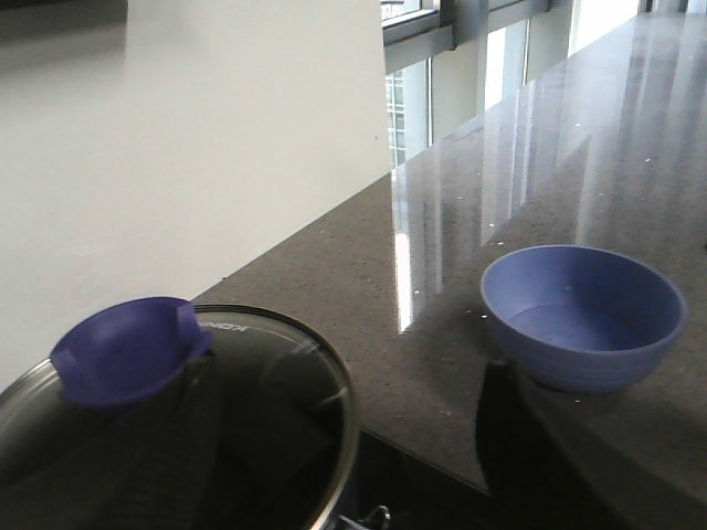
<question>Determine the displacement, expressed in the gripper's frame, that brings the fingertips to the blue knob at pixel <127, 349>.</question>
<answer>9.5cm to the left, then 5.3cm down, then 10.8cm forward</answer>
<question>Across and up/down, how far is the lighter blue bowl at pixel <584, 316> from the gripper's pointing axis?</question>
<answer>21.2cm to the right, then 16.2cm down</answer>
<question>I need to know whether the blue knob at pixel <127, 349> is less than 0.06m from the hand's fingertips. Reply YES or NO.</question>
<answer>NO</answer>
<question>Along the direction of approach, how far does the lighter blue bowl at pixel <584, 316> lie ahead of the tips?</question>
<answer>approximately 33.8cm</answer>
